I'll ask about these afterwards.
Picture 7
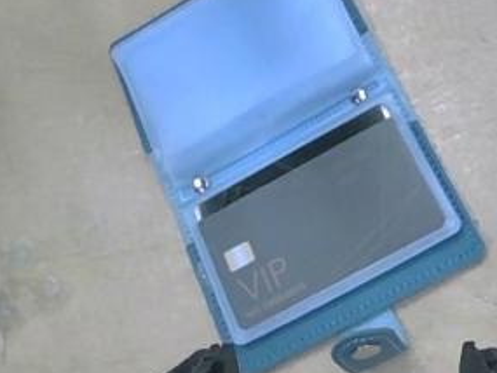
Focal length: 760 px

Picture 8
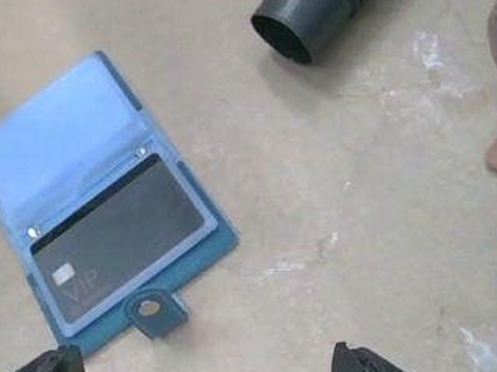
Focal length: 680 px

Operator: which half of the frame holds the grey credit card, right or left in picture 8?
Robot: Left
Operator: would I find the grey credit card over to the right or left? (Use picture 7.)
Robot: Right
